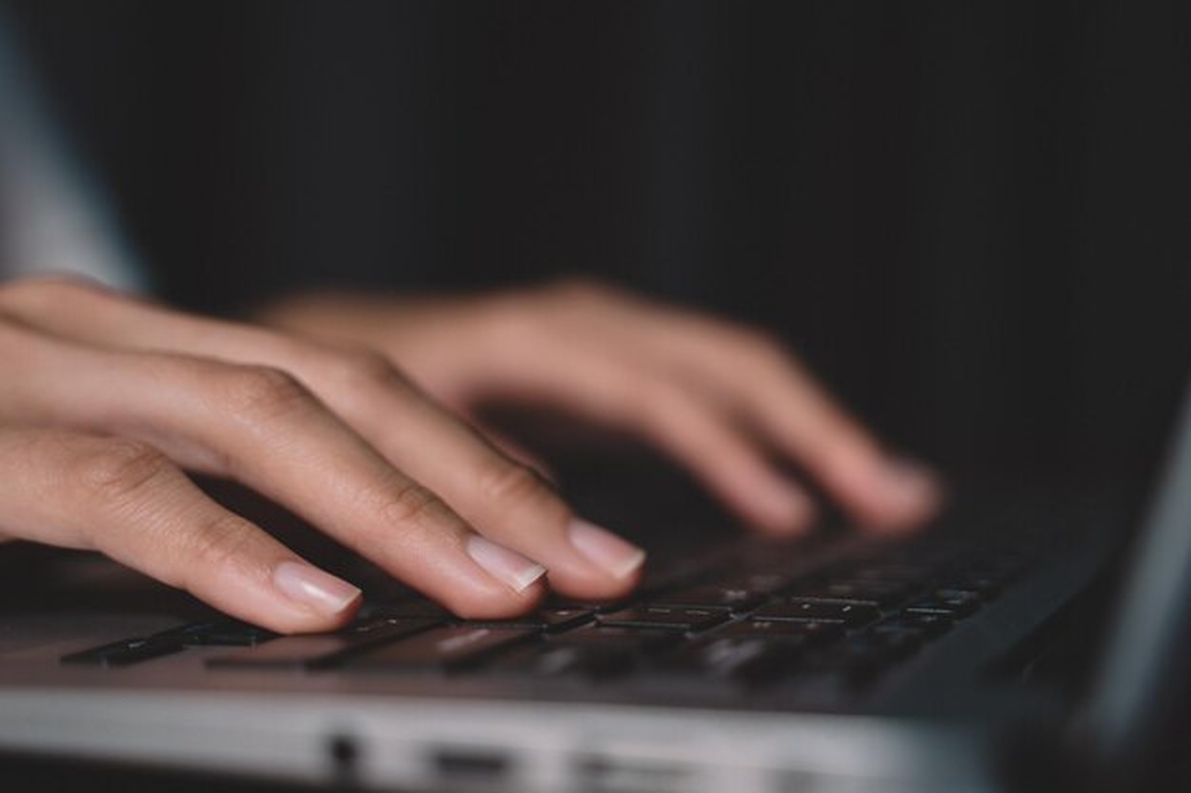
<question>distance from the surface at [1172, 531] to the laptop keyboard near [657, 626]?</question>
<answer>Around 79 mm.</answer>
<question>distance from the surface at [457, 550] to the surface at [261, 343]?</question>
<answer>Around 83 mm.</answer>
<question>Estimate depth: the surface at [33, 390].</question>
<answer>Around 368 mm.</answer>
